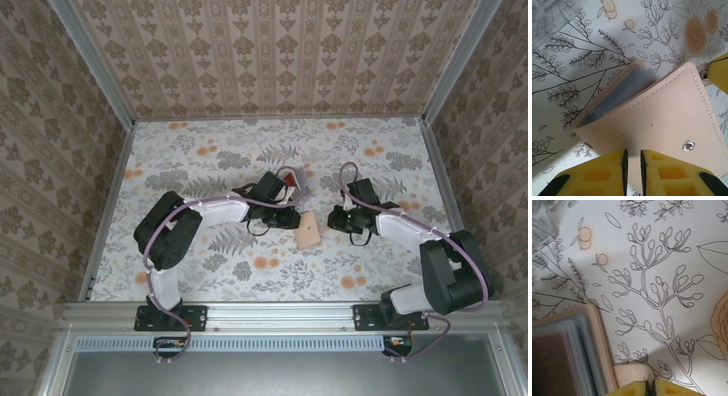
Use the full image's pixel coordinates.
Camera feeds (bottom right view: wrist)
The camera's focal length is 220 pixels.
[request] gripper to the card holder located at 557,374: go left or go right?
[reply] left
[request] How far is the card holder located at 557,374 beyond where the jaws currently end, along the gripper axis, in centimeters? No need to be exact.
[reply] ~3 centimeters
